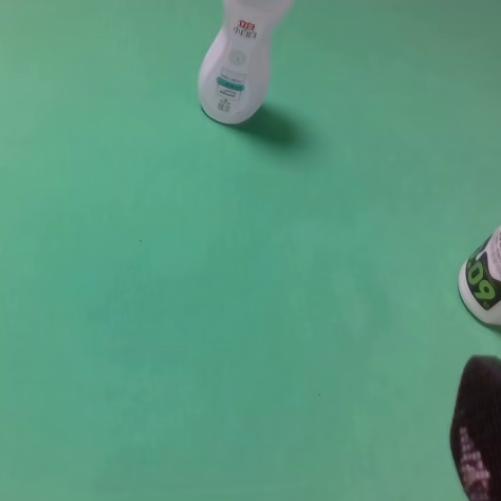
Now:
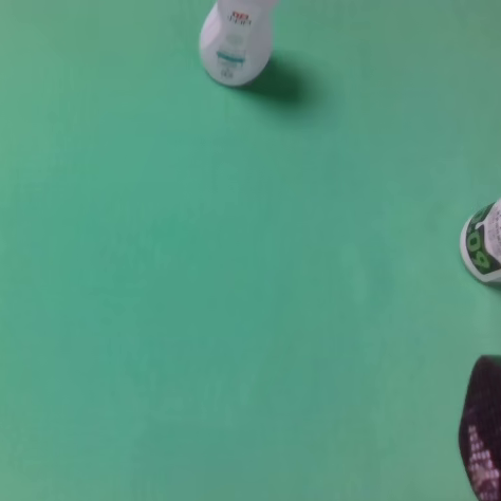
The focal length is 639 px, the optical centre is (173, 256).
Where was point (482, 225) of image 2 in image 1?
[484, 252]
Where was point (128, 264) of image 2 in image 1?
[110, 268]
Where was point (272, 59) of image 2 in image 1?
[264, 107]
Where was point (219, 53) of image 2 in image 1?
[219, 79]
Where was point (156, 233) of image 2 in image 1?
[144, 241]
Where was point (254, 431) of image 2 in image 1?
[243, 461]
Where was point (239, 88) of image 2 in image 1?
[234, 126]
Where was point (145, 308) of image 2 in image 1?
[125, 313]
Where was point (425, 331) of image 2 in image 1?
[431, 367]
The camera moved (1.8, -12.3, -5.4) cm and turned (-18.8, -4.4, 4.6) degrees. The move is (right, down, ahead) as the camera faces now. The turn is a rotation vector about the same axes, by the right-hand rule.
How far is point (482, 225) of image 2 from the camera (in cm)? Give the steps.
Match in image 1: (484, 252)
Lens distortion: small
Corrected for the turn = (484, 252) rotated by (18.8, 4.4, -4.6) degrees = (561, -2)
Shift in y = -2 - 225 = -227 px
Pixels from centre = -2 - 256 = -258 px
Depth = (focal length * move down - pixels from centre * move ahead) / shift = (639 * (-12.3) - (-258) * (-5.4)) / (-227) = (-7859.7 - 1393.2) / (-227) = -9252.9 / (-227) = 40.8 cm
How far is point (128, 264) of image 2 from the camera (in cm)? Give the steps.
Match in image 1: (110, 268)
Lens distortion: small
Corrected for the turn = (110, 268) rotated by (18.8, 4.4, -4.6) degrees = (150, 56)
Shift in y = 56 - 264 = -208 px
Pixels from centre = 56 - 256 = -200 px
Depth = (focal length * move down - pixels from centre * move ahead) / shift = (639 * (-12.3) - (-200) * (-5.4)) / (-208) = (-7859.7 - 1080) / (-208) = -8939.7 / (-208) = 43.0 cm
